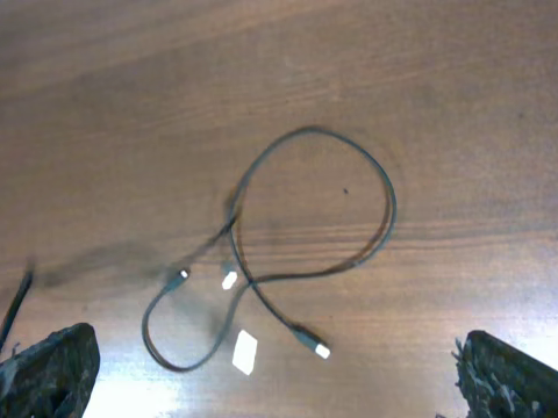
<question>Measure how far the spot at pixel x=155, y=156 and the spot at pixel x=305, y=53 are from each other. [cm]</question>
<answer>21.7</answer>
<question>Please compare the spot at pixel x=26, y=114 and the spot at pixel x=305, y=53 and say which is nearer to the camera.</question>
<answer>spot at pixel x=305, y=53</answer>
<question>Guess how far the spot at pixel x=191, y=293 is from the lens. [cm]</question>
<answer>45.6</answer>
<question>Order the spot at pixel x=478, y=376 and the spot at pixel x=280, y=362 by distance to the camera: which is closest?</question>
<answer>spot at pixel x=478, y=376</answer>
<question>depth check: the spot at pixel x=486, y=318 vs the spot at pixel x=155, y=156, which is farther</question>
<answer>spot at pixel x=155, y=156</answer>
